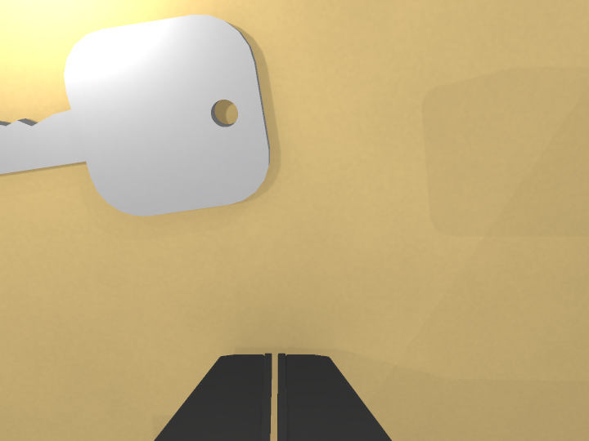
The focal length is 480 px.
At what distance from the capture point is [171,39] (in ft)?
0.224

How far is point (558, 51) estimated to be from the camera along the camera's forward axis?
7.2cm

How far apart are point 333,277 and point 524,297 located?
1.33 inches

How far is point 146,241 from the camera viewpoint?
0.268 ft

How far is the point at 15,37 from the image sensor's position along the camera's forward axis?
7.1cm

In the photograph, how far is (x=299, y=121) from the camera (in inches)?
2.96

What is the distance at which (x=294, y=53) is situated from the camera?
0.236ft

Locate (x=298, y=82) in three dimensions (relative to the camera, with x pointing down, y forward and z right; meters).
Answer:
(-0.021, 0.073, 0.001)

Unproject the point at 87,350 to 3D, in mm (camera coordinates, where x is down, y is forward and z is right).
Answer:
(24, 88, -38)

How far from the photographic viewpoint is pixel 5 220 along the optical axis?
80mm

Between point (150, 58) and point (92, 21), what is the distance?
0.036 feet

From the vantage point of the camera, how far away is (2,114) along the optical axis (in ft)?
0.246

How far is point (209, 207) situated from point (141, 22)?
0.030m

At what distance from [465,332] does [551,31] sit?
5.1 centimetres
